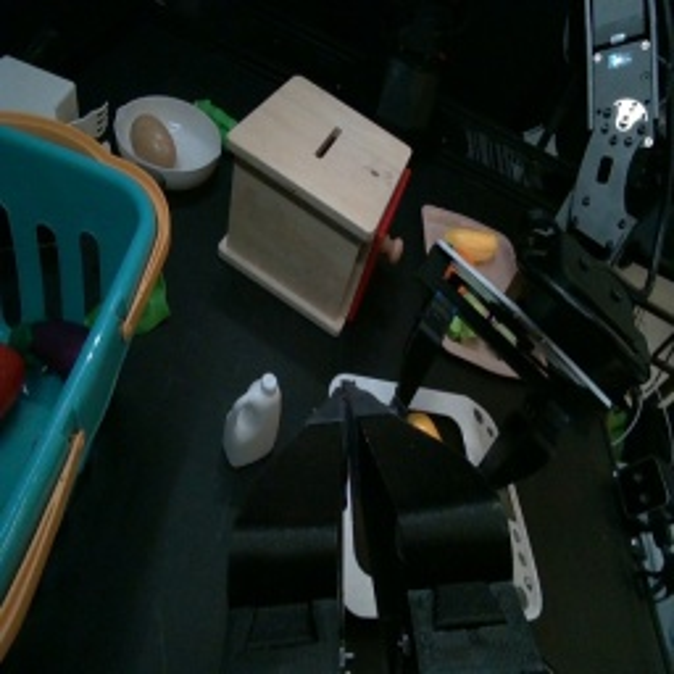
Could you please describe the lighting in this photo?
Dim and rather dark

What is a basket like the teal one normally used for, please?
Carrying or storing items

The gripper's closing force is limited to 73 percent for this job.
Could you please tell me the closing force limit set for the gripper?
The gripper's closing force is limited to 73 percent.

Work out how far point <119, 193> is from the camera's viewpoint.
approximately 286 mm

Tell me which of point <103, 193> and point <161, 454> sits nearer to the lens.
point <103, 193>

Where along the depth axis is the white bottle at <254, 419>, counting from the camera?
approximately 317 mm

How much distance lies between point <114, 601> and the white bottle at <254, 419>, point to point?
approximately 130 mm

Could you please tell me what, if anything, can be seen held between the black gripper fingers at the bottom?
Nothing visible

